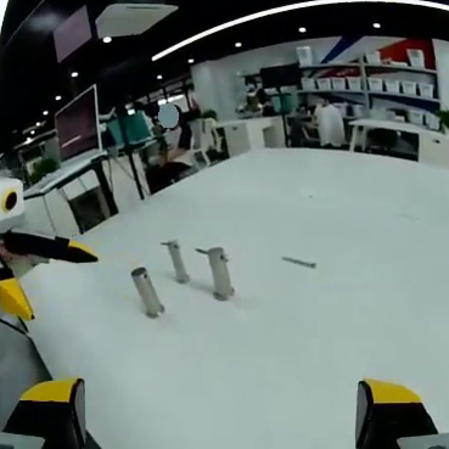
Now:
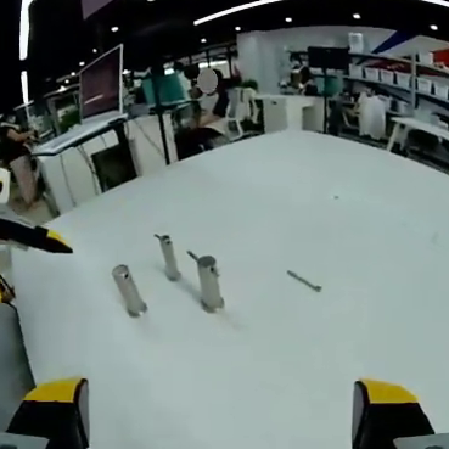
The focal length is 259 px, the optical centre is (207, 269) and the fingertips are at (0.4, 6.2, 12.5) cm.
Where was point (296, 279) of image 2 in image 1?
[292, 262]
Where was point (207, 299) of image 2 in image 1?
[219, 289]
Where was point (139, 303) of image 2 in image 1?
[157, 304]
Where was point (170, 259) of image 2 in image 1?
[179, 263]
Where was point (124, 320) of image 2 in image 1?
[144, 321]
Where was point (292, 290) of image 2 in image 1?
[291, 271]
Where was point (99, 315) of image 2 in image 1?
[120, 320]
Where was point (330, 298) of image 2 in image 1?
[324, 275]
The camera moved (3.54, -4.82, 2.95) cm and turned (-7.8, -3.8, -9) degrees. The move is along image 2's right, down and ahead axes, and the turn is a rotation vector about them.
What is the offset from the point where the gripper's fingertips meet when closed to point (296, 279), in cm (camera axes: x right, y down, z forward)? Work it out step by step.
Same point in image 1: (292, 262)
Lens distortion: small
Corrected for the turn = (292, 262) rotated by (7.8, 3.8, 9) degrees = (315, 241)
Disparity in y = 241 − 279 = -38 px
Pixels from centre = 241 − 269 = -28 px
Depth = (focal length × move down − pixels from centre × move ahead) ÷ disparity = (259 × (-4.82) − (-28) × 2.95) ÷ (-38) = (-1248.38 − (-82.6)) ÷ (-38) = -1165.78 ÷ (-38) = 30.7 cm
Right of the camera ≈ 11.0 cm
Down from the camera ≈ 1.2 cm
Offset = (right, down, depth) − fingertips = (11.0, 1.2, 30.7) − (0.4, 6.2, 12.5) = (10.6, -5.0, 18.2) cm
Between the fingers? no
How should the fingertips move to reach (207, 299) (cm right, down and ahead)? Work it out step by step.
Same point in image 1: (219, 289)
Lens distortion: small
Corrected for the turn = (219, 289) rotated by (7.8, 3.8, 9) degrees = (236, 257)
Disparity in y = 257 − 299 = -42 px
Pixels from centre = 257 − 269 = -12 px
Depth = (focal length × move down − pixels from centre × move ahead) ÷ disparity = (259 × (-4.82) − (-12) × 2.95) ÷ (-42) = (-1248.38 − (-35.4)) ÷ (-42) = -1212.98 ÷ (-42) = 28.9 cm
Right of the camera = (x − centre x) × depth ÷ focal length = (207 − 207) × 28.9 ÷ 259 = 0.0 cm
Down from the camera = (y − centre y) × depth ÷ focal length = (299 − 269) × 28.9 ÷ 259 = 3.3 cm
Offset = (right, down, depth) − fingertips = (0.0, 3.3, 28.9) − (0.4, 6.2, 12.5) = (-0.4, -2.9, 16.4) cm
Between the fingers? no
